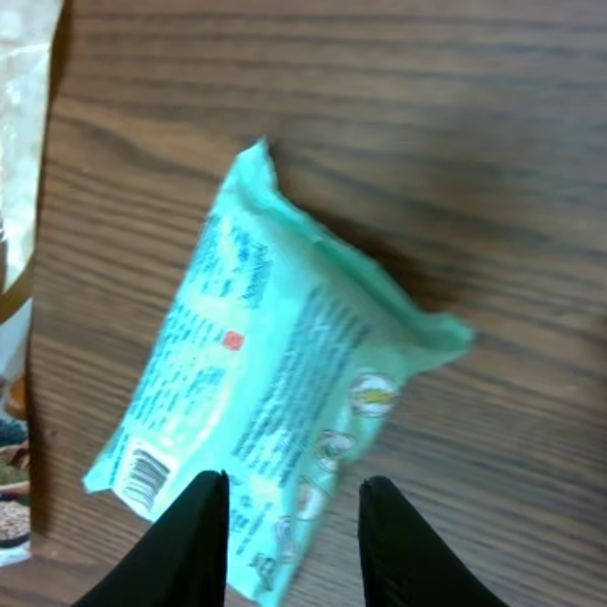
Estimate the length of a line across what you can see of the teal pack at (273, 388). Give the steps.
Actual span ~ 6.6 cm
Endpoints: (168, 311), (361, 453)
Apparent span = sqrt((361 - 168)**2 + (453 - 311)**2) = 240 px
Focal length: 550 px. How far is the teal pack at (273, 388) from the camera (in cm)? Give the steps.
Distance from the camera = focal length * actual span / apparent span = 550 * 6.6 / 240 = 15.1 cm
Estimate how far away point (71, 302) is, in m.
0.19
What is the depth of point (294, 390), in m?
0.14
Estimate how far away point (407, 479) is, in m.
0.17
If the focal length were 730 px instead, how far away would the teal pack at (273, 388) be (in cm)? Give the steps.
Distance from the camera = focal length * actual span / apparent span = 730 * 6.6 / 240 = 20.1 cm
